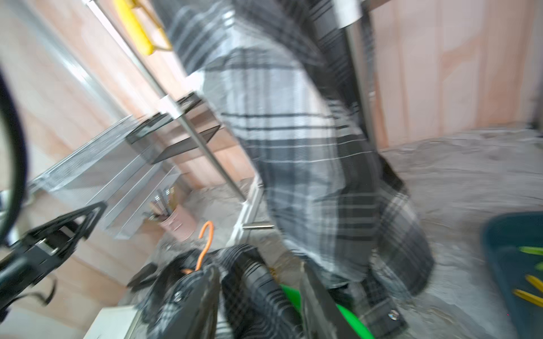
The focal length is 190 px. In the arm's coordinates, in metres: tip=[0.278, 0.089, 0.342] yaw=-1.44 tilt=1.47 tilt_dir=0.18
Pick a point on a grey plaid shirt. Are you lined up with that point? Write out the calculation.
Grey plaid shirt: at (263, 53)
Where the gripper would land, going straight down: below the image
Offset right in the image ~ 0.042 m
Offset up in the image ~ 0.095 m
Image right, in the arm's axes = (cos(yaw), sin(yaw)) = (cos(-1.44), sin(-1.44)) = (0.130, -0.991)
Image up, in the arm's axes = (-sin(yaw), cos(yaw)) = (0.991, 0.130)
Move = offset right * image right + offset up * image up = 0.042 * (0.130, -0.991) + 0.095 * (0.991, 0.130) = (0.100, -0.029) m
Goal = tip + move = (0.278, 0.089) + (0.100, -0.029) = (0.378, 0.060) m
Length of the move = sqrt(0.100**2 + (-0.029)**2) = 0.104 m
Lined up (within 0.02 m)? 0.104 >= 0.02, so no
